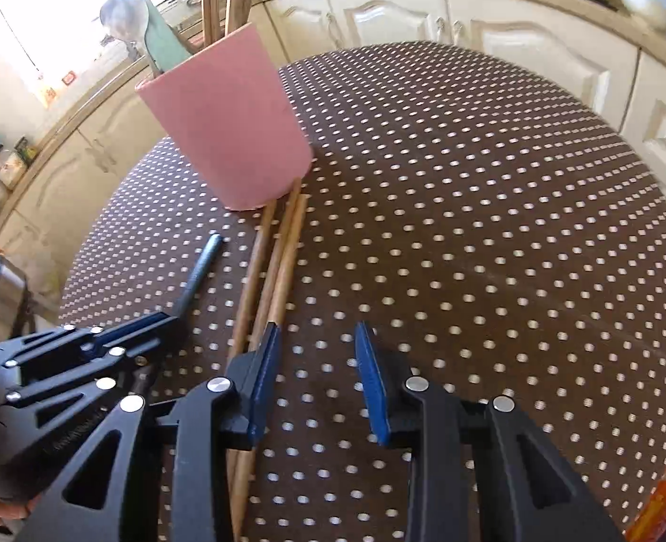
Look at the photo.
How far into the scene is the green-handled spoon located at x=160, y=34, counting from the camera? [metres] Answer: 0.117
Let me know the depth of the surface at x=152, y=51. [metres] Answer: 0.123
Please estimate how far the green-handled spoon located at x=160, y=34 lies from the chopsticks located at x=276, y=257. [metres] Answer: 0.170
Estimate the camera's range to the surface at x=98, y=395. [metres] Answer: 0.073
Guess how far the chopsticks located at x=276, y=257 is from the lens. [metres] Answer: 0.160
Which sits in front relative to the camera, the surface at x=129, y=316 or the surface at x=291, y=369? Answer: surface at x=291, y=369
how far is it the surface at x=239, y=294 to the surface at x=291, y=369
[metres] Answer: 0.054
Give me the range from the camera to the surface at x=263, y=273. [metres] Answer: 0.160
